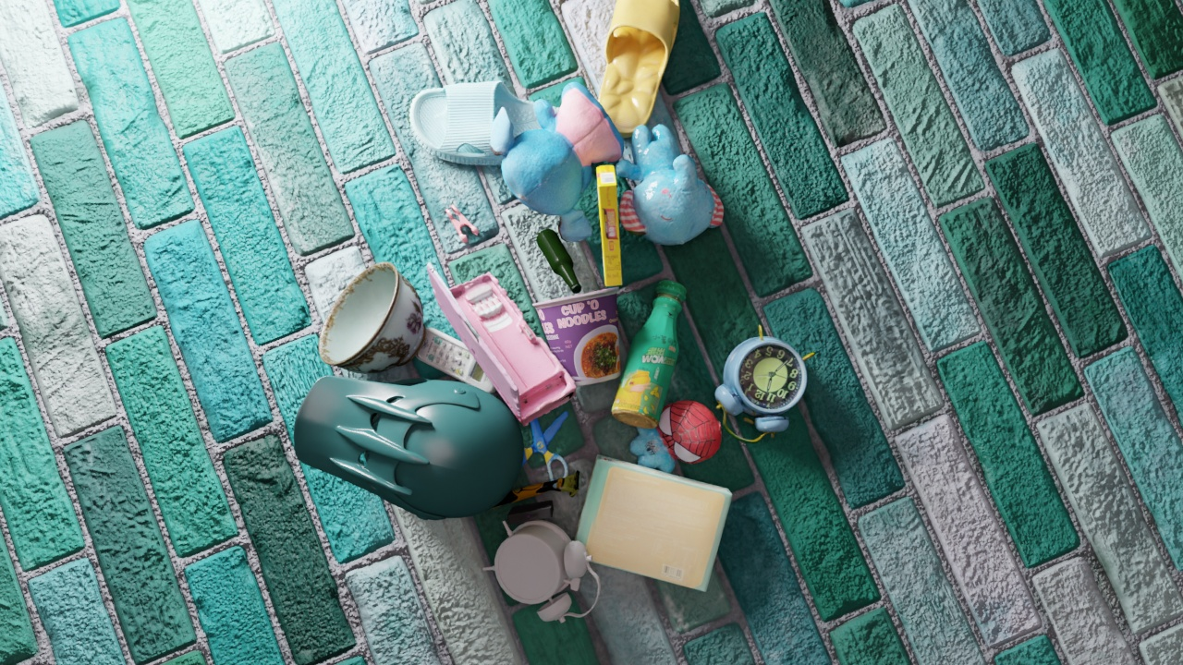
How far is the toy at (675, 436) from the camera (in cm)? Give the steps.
Edge pixels: (630, 443), (721, 443)
True span ≈ 12.8 cm
Apparent span = 721 − 630 = 91 px
Focal length ≈ 850 px
Depth = focal length × true span / apparent span = 850 × 12.8 / 91 = 119.6 cm
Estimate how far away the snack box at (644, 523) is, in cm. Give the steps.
Edge pixels: (583, 504), (720, 541)
True span ≈ 19.6 cm
Apparent span = √((720 − 583)² + (541 − 504)²) = 142 px
Depth = focal length × true span / apparent span = 850 × 19.6 / 142 = 117.3 cm
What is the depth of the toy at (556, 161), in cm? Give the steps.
Edge pixels: (569, 82), (568, 241)
True span ≈ 22.4 cm
Apparent span = √((569 − 568)² + (241 − 82)²) = 159 px
Depth = focal length × true span / apparent span = 850 × 22.4 / 159 = 119.7 cm
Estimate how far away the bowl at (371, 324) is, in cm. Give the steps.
Edge pixels: (376, 263), (375, 372)
True span ≈ 15.0 cm
Apparent span = √((376 − 375)² + (372 − 263)²) = 109 px
Depth = focal length × true span / apparent span = 850 × 15.0 / 109 = 117.0 cm
